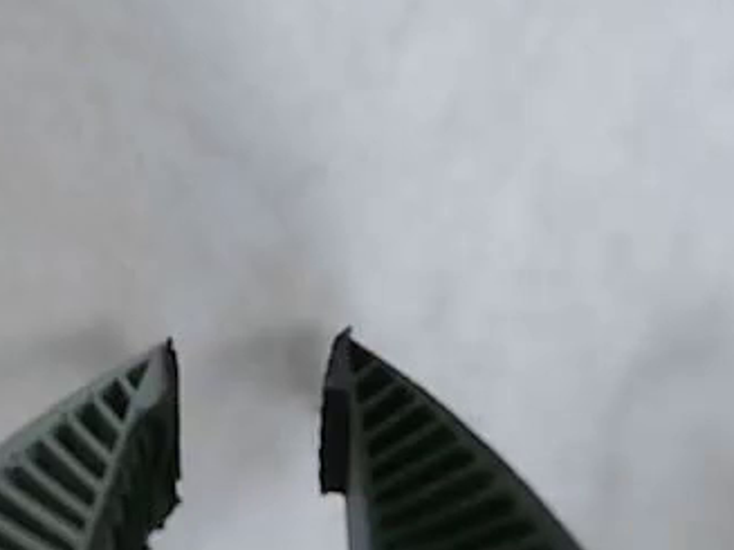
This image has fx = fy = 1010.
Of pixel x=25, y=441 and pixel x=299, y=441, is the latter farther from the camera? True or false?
True.
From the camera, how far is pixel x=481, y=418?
13.5 centimetres.
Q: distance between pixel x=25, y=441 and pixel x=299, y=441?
4.1 centimetres.
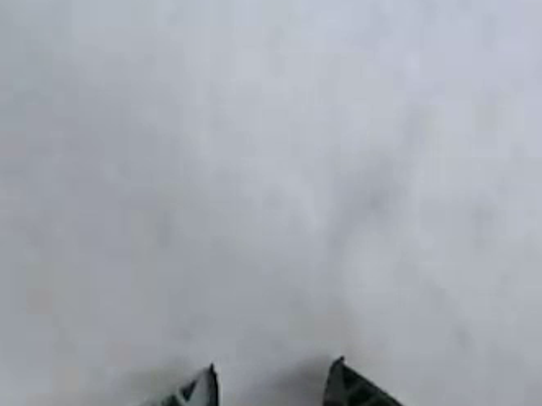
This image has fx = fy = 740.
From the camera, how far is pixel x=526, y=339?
12.4 centimetres.
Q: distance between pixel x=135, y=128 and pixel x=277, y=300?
3.6 centimetres.
